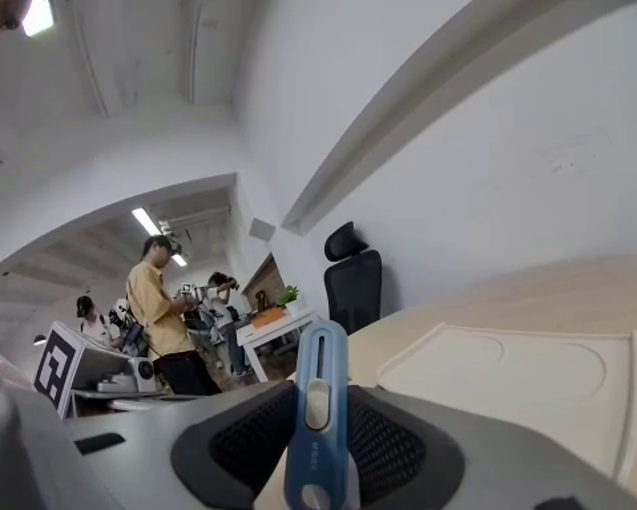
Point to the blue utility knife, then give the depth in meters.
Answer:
(315, 449), 0.072 meters

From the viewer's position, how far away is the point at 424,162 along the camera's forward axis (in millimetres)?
690

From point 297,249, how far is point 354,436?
169.3 cm

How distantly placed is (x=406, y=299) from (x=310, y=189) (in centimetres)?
86.3

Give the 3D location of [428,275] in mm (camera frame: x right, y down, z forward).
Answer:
(491, 83, 818)

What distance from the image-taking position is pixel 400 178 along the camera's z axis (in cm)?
80.6

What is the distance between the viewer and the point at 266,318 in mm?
1548

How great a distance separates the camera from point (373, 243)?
1.075 metres

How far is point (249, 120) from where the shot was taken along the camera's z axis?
1616 millimetres

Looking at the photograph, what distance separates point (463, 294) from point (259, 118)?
1.769 meters

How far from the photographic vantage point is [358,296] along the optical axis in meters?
1.066

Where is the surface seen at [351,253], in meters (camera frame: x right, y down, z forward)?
(0.193, -0.013, 1.153)

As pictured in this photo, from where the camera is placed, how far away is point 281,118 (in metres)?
1.181

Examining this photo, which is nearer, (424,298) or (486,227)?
(486,227)

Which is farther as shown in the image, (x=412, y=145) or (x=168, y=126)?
(x=168, y=126)

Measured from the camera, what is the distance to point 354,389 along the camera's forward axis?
0.088 meters

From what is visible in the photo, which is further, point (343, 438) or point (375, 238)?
point (375, 238)

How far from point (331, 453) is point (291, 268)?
170.5cm
